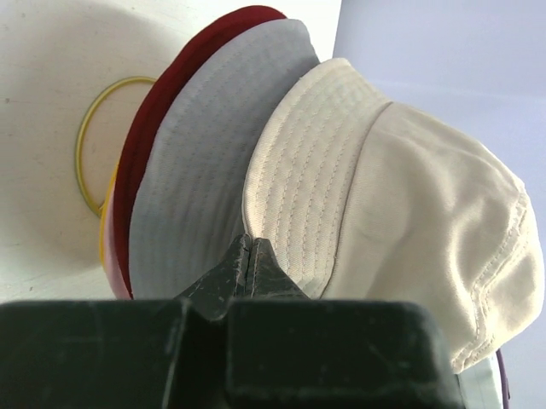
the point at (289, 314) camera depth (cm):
3.4
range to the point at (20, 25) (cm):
20.6
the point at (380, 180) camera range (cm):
18.2
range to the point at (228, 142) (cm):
17.9
